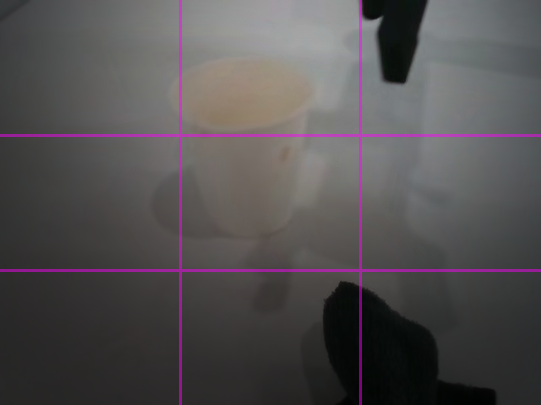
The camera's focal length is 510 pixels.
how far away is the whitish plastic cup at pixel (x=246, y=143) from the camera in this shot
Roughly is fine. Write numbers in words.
nine inches
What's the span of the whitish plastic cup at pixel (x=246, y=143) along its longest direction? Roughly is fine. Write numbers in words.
four inches
